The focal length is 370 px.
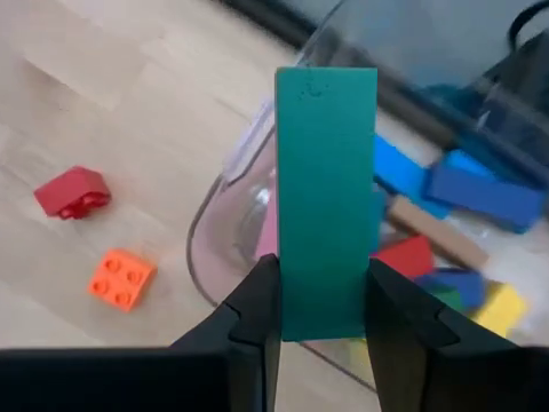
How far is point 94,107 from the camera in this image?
0.268 metres

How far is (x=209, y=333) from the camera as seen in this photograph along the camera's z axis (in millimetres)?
63

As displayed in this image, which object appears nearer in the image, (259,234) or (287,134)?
(287,134)

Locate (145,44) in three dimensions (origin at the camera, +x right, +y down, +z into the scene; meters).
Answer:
(-0.093, -0.117, 0.270)

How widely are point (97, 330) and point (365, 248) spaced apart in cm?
23.9

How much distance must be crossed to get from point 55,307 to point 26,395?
26.5 cm

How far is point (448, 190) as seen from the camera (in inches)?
9.37

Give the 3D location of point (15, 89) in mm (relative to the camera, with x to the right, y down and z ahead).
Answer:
(-184, -83, 268)

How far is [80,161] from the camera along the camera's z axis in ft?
0.876

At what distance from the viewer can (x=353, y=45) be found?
0.830 ft

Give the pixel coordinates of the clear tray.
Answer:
[225,196]

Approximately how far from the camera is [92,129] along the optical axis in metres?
0.268

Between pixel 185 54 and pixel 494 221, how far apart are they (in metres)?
0.248

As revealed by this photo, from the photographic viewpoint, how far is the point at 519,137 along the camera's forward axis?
0.256 meters

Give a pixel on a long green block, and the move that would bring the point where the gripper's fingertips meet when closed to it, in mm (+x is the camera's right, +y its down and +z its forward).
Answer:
[325,196], offset (-2, -21, -21)

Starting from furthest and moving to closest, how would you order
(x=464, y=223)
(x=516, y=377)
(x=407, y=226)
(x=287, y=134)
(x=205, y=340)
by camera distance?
(x=464, y=223) → (x=407, y=226) → (x=287, y=134) → (x=205, y=340) → (x=516, y=377)

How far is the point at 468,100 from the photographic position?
262 mm

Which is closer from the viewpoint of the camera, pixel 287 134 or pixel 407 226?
pixel 287 134
